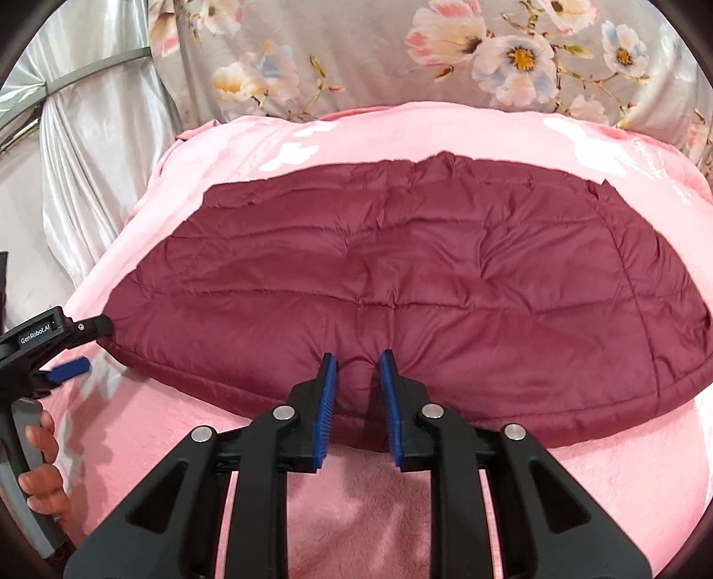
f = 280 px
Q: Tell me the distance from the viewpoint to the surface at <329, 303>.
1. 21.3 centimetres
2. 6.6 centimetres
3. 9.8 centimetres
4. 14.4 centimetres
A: 4
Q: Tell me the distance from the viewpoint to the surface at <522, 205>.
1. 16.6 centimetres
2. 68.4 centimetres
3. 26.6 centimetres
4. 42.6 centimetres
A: 1
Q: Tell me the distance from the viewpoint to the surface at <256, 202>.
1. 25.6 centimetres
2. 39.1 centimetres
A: 1
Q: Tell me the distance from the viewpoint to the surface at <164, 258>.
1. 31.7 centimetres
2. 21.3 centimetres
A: 2
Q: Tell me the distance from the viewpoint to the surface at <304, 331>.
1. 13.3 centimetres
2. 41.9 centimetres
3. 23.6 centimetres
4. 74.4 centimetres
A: 1
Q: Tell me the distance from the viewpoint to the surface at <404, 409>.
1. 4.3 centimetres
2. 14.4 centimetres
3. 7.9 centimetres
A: 3
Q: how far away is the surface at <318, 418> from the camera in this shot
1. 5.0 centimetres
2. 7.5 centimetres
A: 2
